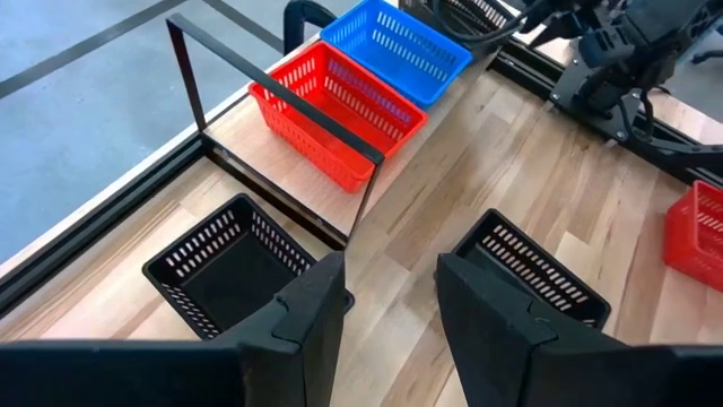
**Question:** Turn this picture through a half turn: is the black basket near column 219, row 273 then on the left or right of it?
**Answer:** right

**Question:** Pushing the black basket near column 219, row 273 from its right side in the image, would it travel toward the edge or the middle of the photo?
**Answer:** the edge

